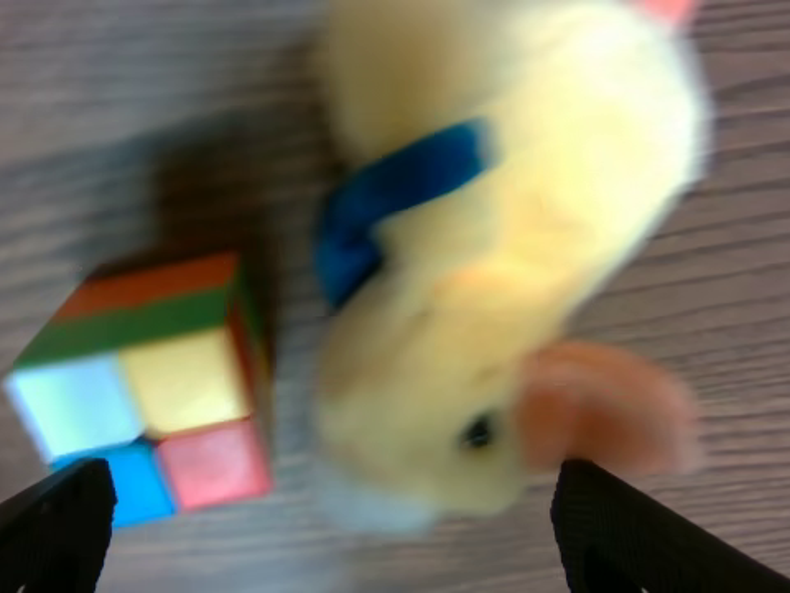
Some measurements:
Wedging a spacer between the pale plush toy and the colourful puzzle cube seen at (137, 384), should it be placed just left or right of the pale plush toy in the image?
left

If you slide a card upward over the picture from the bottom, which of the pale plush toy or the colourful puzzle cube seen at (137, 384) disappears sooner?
the colourful puzzle cube

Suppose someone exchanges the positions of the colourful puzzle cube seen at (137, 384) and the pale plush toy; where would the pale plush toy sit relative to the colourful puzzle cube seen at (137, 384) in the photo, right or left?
left

